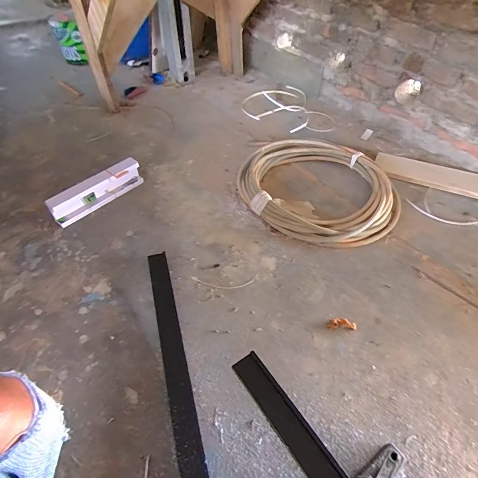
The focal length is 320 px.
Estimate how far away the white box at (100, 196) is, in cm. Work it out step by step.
Edges: (51, 214), (139, 166)
Physical span ≈ 29.6 cm
Apparent span = √((139 − 51)² + (214 − 166)²) = 100 px
Depth = focal length × physical span ÷ apparent span = 320 × 29.6 ÷ 100 = 94.7 cm
